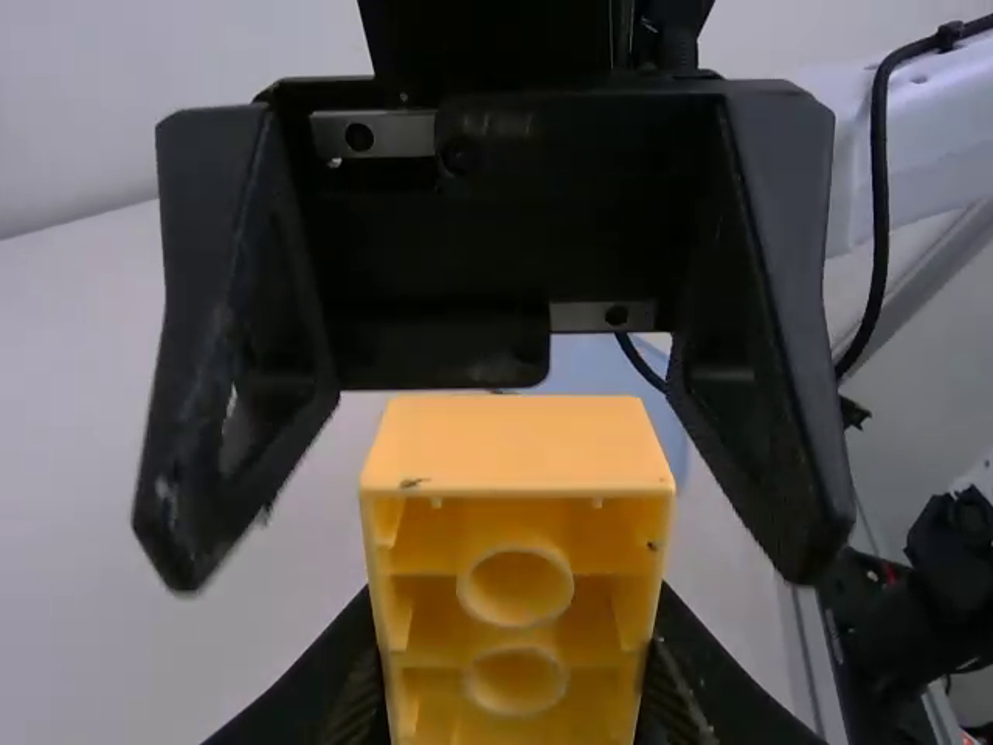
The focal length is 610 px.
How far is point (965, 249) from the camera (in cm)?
75.8
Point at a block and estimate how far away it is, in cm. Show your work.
Pixel: (517, 466)
Opposite edges: (366, 569), (663, 569)
Size in the image = 663 − 366 = 297 px
Physical size ≈ 3.1 cm
Depth = focal length × physical size / size in the image = 610 × 3.1 / 297 = 6.4 cm
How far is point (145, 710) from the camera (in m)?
0.26
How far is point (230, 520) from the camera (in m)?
0.08
